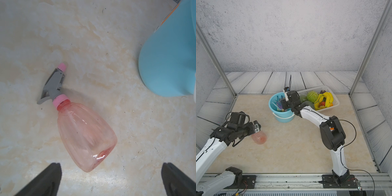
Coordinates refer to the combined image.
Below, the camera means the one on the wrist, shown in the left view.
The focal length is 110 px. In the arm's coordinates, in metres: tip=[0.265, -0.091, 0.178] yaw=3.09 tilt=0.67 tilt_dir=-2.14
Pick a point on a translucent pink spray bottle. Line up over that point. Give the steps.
Translucent pink spray bottle: pixel (85, 136)
Going straight down, the gripper lands at: (87, 142)
Gap right in the picture ≈ -0.004 m
Gap up in the picture ≈ 0.009 m
Picture right, in the arm's axes = (cos(yaw), sin(yaw)) = (cos(3.09), sin(3.09)) = (-0.999, 0.052)
Picture up, in the arm's axes = (-sin(yaw), cos(yaw)) = (-0.052, -0.999)
Move = gap right * picture right + gap up * picture up = -0.004 * (-0.999, 0.052) + 0.009 * (-0.052, -0.999) = (0.004, -0.009) m
Target = tip + move = (0.265, -0.091) + (0.004, -0.009) = (0.269, -0.100) m
Distance to move = sqrt(0.004^2 + (-0.009)^2) = 0.010 m
Lined up before the move (within 0.02 m)? 0.010 < 0.02, so yes
